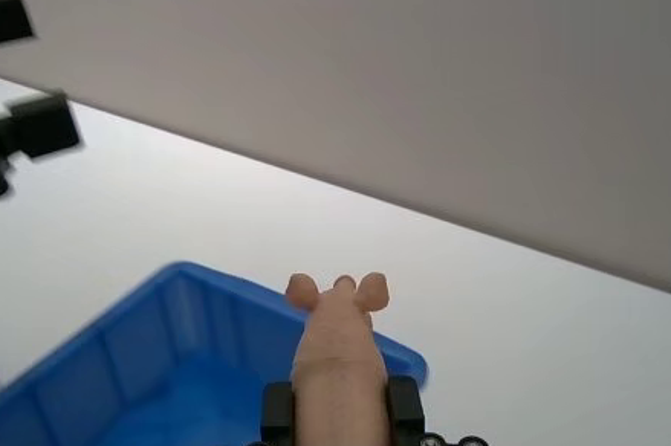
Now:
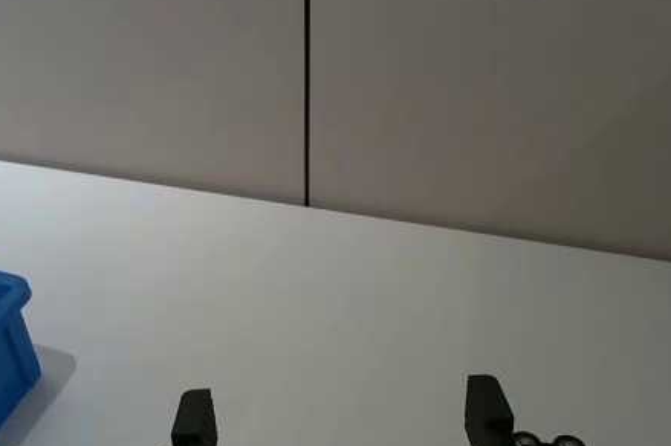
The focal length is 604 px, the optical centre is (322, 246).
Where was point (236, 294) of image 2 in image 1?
[613, 400]
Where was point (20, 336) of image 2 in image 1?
hidden
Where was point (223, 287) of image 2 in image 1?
[596, 389]
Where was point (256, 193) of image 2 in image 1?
[614, 268]
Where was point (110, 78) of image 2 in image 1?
[476, 118]
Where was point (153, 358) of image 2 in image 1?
out of view
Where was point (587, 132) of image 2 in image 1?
out of view
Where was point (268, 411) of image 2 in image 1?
out of view
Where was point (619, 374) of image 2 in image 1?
out of view
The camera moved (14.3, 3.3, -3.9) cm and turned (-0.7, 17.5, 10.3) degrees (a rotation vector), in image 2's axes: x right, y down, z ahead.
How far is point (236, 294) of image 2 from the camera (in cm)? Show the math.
Match in image 1: (613, 400)
Lens distortion: small
With the camera's turn undone = (613, 400) rotated by (0.7, -17.5, -10.3) degrees = (429, 344)
Disparity in x = 429 - 236 = 193 px
Pixels from centre = 429 - 322 = 107 px
Depth = (focal length · move right - pixels from centre · move ahead) / disparity = (604 · 14.3 - 107 · (-3.9)) / 193 = (8637.2 - (-417.3)) / 193 = 9054.5 / 193 = 46.9 cm
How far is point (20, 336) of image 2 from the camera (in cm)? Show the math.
Match in image 1: hidden, so can't triangulate
Depth by eye ≈ 36.2 cm
